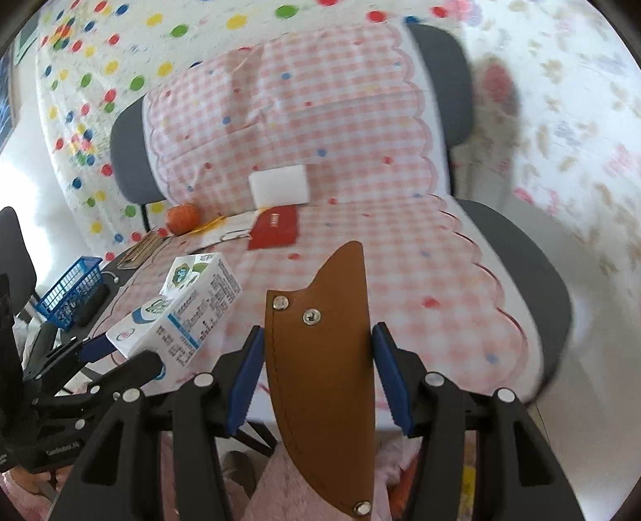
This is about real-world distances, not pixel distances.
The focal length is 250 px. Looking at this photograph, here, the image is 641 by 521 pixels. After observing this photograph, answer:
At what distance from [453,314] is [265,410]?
0.191m

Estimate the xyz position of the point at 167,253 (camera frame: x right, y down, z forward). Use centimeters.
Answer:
(-29.5, -1.5, 43.0)

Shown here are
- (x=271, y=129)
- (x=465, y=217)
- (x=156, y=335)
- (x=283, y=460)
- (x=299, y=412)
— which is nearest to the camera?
(x=299, y=412)

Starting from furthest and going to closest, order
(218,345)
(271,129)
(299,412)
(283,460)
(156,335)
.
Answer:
(271,129)
(283,460)
(218,345)
(156,335)
(299,412)

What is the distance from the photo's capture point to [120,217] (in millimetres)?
660

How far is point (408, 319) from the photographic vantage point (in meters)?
0.219

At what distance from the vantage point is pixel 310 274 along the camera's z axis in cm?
29.2

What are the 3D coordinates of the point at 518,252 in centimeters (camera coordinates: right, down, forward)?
(24.9, -1.3, 25.0)

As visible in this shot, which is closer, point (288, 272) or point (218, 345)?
point (218, 345)

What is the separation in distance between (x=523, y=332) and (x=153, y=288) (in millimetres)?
473

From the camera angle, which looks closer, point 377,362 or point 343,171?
point 377,362

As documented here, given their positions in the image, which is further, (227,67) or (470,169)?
(470,169)

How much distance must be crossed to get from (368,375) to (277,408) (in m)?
0.044

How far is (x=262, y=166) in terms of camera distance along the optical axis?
44.8cm

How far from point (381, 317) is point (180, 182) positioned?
1.601 feet

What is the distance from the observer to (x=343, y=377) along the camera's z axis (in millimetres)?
106

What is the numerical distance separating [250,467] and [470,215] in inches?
28.30

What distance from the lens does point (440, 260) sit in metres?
0.276

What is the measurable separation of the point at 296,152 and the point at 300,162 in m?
0.020

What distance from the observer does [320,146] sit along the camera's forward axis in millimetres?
420

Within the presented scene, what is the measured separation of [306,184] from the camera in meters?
0.442

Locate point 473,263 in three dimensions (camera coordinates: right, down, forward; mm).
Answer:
(177, 2, 256)

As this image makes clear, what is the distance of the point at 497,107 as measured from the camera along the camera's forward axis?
43.9 cm
